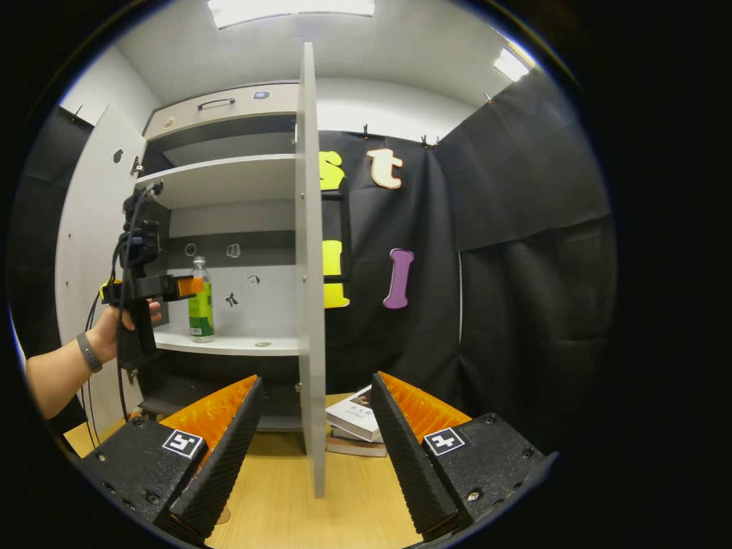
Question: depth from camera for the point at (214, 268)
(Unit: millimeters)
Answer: Approx. 666 mm

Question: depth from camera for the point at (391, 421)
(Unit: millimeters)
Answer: Approx. 98 mm

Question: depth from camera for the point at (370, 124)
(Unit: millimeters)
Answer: Approx. 1119 mm

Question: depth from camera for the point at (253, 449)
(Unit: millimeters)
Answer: Approx. 366 mm

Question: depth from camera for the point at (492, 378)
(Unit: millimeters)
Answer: Approx. 904 mm

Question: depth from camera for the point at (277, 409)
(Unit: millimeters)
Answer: Approx. 459 mm

